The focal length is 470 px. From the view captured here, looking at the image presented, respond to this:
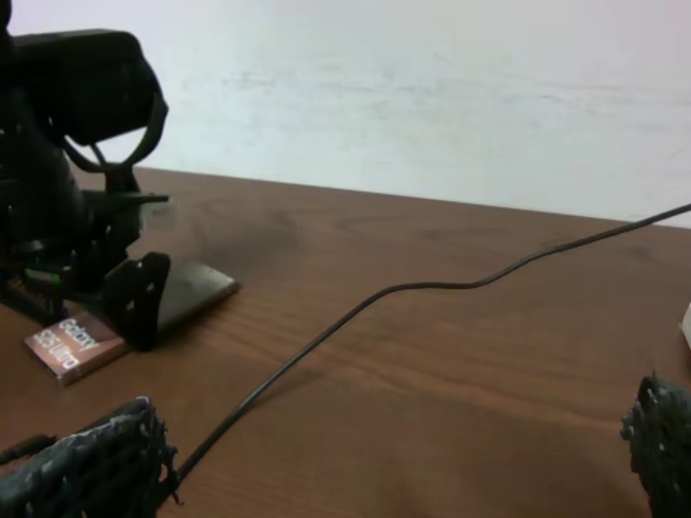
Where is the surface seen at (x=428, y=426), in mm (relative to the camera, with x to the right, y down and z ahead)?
(54, 108, 298)

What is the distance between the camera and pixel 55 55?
0.939 feet

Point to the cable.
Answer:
(402,288)

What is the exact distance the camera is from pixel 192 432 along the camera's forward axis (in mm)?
307

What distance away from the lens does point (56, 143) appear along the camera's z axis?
0.308 m

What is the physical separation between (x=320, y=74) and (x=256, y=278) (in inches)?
11.39

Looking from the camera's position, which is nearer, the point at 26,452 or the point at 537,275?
the point at 26,452

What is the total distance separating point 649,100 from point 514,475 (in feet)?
1.419

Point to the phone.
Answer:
(98, 334)

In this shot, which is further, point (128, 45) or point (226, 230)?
point (226, 230)

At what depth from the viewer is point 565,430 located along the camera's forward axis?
0.287m

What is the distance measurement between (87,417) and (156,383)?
4.6cm

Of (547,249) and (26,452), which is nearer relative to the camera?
(26,452)

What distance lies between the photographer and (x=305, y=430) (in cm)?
30.1

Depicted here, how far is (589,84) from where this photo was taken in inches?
19.18

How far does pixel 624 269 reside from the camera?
44.6cm

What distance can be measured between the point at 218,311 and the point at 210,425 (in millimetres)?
129

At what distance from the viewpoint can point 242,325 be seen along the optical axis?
0.400m

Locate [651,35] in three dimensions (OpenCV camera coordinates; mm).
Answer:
(310, -227, 445)
